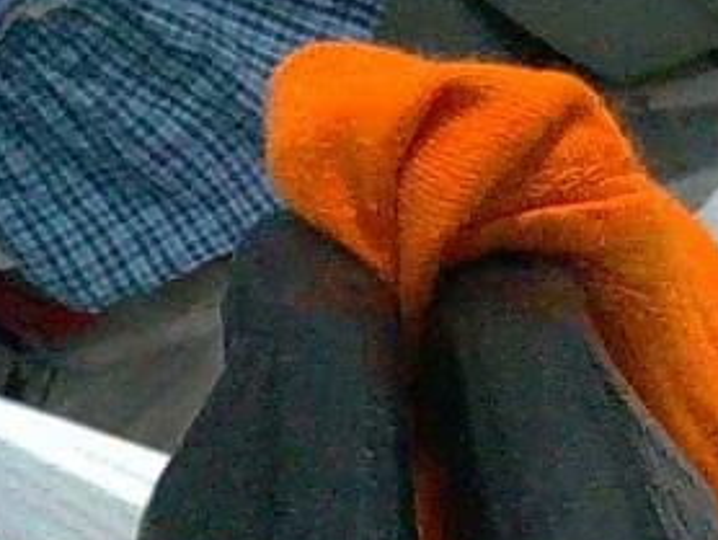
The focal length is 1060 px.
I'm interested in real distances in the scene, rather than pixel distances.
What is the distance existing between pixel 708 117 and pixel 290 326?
113.1cm

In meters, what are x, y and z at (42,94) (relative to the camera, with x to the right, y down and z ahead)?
(-0.273, -0.152, 0.885)

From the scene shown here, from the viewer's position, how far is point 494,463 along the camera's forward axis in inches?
2.62

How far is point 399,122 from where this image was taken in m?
0.079

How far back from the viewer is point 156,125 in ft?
2.986

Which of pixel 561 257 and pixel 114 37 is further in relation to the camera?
pixel 114 37

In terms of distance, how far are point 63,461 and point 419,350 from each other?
64.6cm

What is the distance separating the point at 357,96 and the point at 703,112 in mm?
1129

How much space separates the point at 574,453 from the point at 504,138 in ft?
0.086

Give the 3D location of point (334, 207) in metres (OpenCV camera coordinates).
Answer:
(-0.002, -0.005, 0.081)

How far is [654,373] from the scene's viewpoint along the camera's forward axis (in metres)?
0.095

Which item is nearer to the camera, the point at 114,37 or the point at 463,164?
the point at 463,164

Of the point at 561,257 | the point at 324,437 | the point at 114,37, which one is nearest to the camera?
the point at 324,437

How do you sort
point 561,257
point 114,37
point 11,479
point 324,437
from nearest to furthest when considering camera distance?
1. point 324,437
2. point 561,257
3. point 11,479
4. point 114,37

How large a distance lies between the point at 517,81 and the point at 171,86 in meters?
0.855

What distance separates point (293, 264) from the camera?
0.267 ft

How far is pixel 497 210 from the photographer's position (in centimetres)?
8.4

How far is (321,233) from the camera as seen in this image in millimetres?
84

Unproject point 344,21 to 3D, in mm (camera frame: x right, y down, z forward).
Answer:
(-14, -223, 926)

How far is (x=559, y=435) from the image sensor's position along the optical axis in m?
0.066

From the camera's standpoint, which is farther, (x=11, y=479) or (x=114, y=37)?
(x=114, y=37)

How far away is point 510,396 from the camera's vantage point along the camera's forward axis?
0.070 meters
